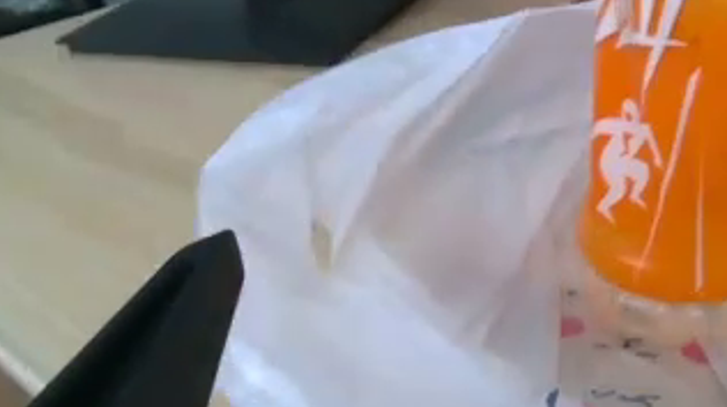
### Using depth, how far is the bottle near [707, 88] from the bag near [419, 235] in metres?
Roughly 0.104 metres in a straight line.

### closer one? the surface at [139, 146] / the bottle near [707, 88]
The bottle near [707, 88] is nearer the lens.

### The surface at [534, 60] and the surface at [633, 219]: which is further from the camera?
The surface at [534, 60].

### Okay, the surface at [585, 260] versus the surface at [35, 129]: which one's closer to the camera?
The surface at [585, 260], by the look of it.

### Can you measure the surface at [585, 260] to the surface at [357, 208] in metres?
About 0.083 metres, straight-line.

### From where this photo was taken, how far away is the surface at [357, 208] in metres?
It's about 0.246 metres away.

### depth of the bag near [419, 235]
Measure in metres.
Its depth is about 0.256 metres.

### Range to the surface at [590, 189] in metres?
Looks like 0.245 metres.

